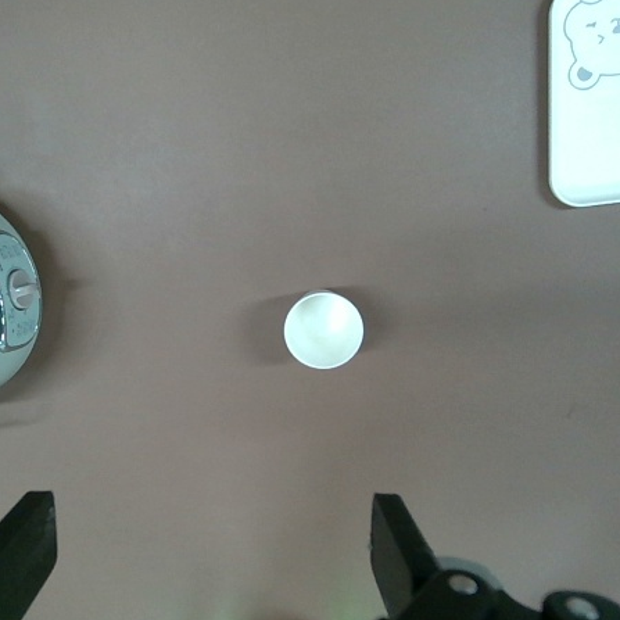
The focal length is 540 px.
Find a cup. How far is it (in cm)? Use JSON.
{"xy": [323, 326], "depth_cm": 54.9}
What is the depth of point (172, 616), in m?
0.702
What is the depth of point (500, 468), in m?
0.632
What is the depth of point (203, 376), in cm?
63.2
